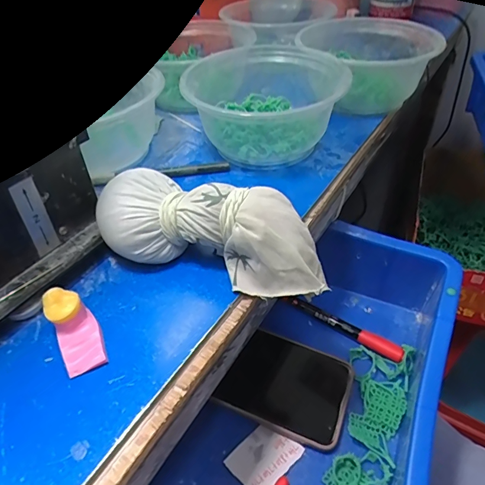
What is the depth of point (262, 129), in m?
0.323
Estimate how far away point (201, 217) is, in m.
0.228
